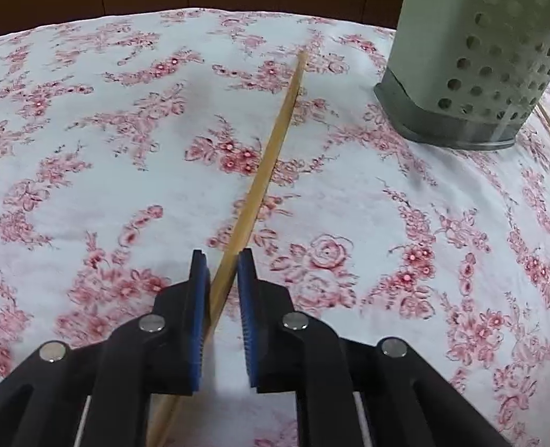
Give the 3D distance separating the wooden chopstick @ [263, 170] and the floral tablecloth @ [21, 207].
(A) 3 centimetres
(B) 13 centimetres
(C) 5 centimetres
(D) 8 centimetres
B
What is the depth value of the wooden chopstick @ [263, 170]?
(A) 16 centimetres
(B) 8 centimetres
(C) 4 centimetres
A
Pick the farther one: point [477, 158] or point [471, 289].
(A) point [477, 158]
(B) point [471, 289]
A
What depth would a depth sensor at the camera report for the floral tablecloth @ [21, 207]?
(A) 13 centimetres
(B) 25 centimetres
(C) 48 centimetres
A
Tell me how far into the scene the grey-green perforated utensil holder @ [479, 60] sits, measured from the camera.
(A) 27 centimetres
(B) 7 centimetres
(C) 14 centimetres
C
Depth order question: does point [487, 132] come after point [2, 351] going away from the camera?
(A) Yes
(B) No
A
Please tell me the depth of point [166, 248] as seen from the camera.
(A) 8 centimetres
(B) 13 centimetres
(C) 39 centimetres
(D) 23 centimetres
B
